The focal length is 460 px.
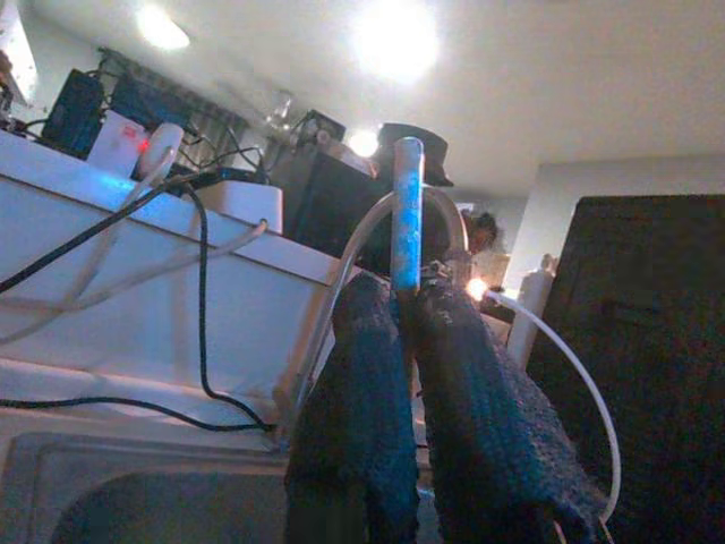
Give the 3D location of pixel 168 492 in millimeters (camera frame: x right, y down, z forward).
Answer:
(-184, 201, 428)

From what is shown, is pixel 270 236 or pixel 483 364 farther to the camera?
pixel 270 236

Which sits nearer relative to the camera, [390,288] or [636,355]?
[390,288]

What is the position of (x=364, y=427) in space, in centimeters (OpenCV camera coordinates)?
(0.0, 2.0, 6.2)

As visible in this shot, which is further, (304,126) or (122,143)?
(304,126)

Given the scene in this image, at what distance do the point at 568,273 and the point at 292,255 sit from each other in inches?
15.33

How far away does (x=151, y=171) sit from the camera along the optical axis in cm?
45.9

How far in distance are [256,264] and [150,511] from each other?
0.268 meters

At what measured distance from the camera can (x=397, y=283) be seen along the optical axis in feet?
0.326

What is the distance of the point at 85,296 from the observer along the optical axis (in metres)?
0.458

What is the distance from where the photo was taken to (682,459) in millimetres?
485

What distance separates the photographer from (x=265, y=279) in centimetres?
55.7

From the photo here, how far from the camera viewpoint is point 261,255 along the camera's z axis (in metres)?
0.521

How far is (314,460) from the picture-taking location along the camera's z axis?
0.061 meters

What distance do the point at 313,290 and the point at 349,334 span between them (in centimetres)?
51.8

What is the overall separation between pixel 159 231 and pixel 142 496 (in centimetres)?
25.5

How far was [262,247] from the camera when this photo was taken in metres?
0.520

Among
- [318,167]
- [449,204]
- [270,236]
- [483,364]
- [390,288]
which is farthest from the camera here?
[318,167]

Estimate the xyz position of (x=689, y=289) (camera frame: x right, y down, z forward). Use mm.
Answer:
(369, 14, 518)

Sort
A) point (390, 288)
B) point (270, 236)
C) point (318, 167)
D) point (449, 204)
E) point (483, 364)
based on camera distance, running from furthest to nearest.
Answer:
point (318, 167) > point (270, 236) > point (449, 204) > point (390, 288) > point (483, 364)

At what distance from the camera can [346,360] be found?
0.231 feet

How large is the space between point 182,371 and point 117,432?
10.1cm

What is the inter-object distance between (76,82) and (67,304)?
0.228m
